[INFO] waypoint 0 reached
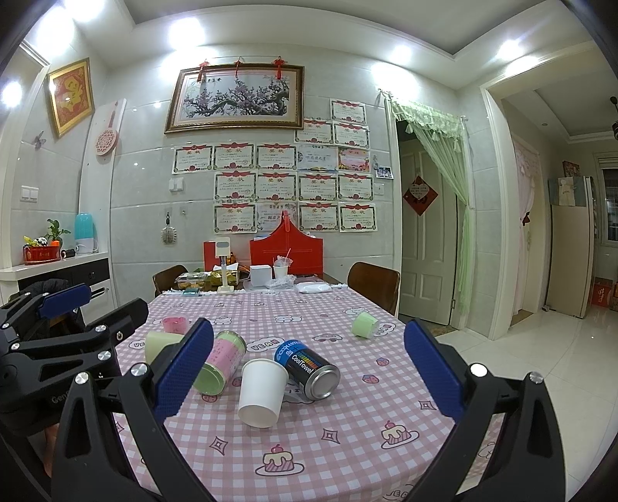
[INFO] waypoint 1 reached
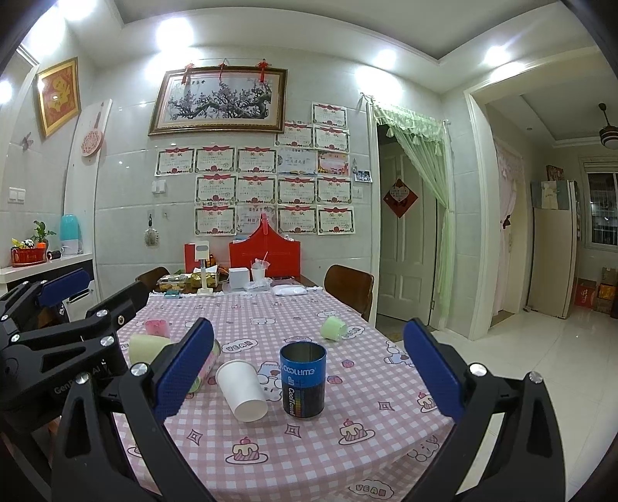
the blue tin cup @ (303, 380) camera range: 29 centimetres.
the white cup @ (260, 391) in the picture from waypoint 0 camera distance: 27 centimetres.
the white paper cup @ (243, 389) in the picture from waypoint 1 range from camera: 30 centimetres.
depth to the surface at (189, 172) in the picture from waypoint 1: 137 centimetres.
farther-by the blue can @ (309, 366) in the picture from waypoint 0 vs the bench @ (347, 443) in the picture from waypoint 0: 10 centimetres.
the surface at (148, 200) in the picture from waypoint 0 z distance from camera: 132 centimetres.
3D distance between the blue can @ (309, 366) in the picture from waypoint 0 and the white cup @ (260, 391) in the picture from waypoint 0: 8 centimetres.
